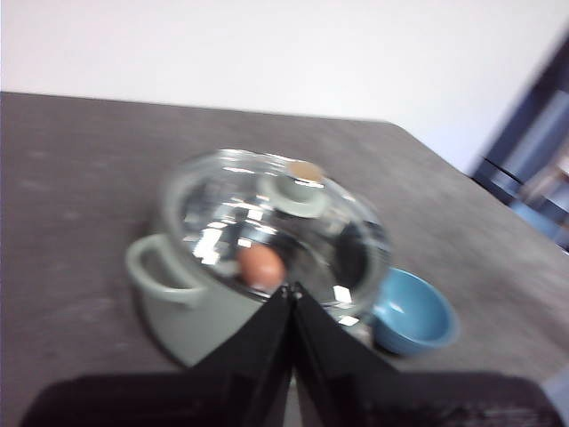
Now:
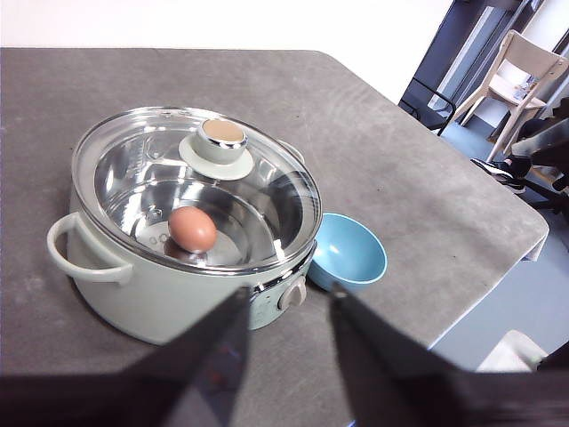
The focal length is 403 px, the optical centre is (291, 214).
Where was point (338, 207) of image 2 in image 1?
[401, 266]
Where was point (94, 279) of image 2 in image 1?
[166, 298]
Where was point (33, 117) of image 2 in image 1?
[125, 157]
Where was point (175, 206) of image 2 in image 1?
[246, 246]
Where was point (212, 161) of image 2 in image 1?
[291, 199]
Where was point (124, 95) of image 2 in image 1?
[205, 146]
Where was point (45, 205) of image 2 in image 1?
[126, 233]
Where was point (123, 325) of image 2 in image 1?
[183, 353]
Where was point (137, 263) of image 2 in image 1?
[209, 286]
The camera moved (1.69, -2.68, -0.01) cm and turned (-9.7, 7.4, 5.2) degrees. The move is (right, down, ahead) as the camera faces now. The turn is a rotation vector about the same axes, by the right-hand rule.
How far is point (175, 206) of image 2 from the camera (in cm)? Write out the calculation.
In image 1: (246, 246)
Lens distortion: small
Corrected for the turn = (246, 246) rotated by (9.7, -7.4, -5.2) degrees = (192, 184)
Parallax in y = 184 - 206 = -22 px
Pixels from centre = 184 - 214 = -30 px
Depth = (focal length * move down - pixels from centre * move ahead) / parallax = (403 * (-2.68) - (-30) * (-0.01)) / (-22) = (-1080.04 - 0.3) / (-22) = -1080.34 / (-22) = 49.1 cm
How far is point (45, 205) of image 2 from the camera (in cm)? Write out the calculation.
In image 1: (126, 233)
Lens distortion: small
Corrected for the turn = (126, 233) rotated by (9.7, -7.4, -5.2) degrees = (60, 182)
Parallax in y = 182 - 205 = -23 px
Pixels from centre = 182 - 214 = -32 px
Depth = (focal length * move down - pixels from centre * move ahead) / parallax = (403 * (-2.68) - (-32) * (-0.01)) / (-23) = (-1080.04 - 0.32) / (-23) = -1080.36 / (-23) = 47.0 cm
